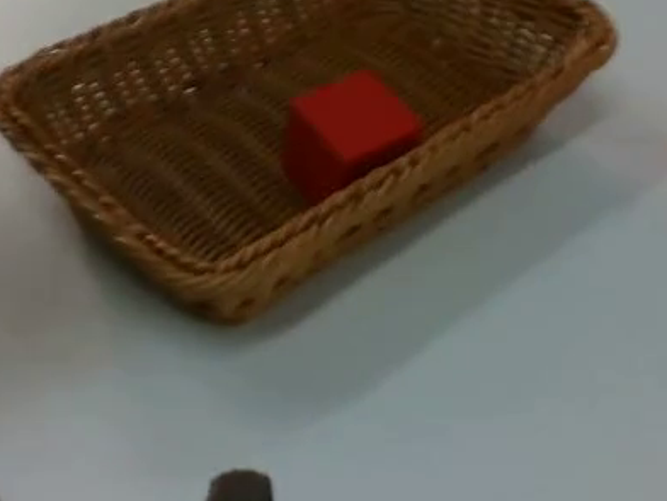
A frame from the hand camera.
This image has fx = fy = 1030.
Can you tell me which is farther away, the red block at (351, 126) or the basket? The basket.
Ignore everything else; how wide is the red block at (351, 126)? 2.6 in.
